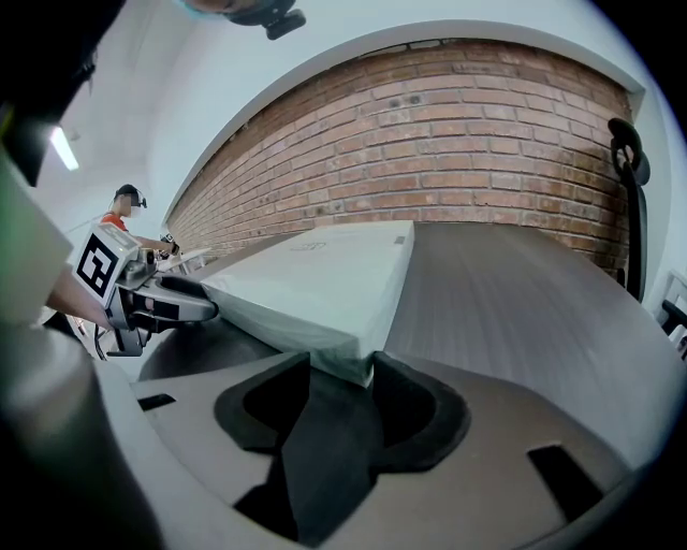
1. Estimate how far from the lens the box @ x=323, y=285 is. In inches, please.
4.8
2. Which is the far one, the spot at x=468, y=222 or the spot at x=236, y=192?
spot at x=236, y=192
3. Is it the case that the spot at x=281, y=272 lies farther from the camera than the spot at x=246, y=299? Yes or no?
Yes.
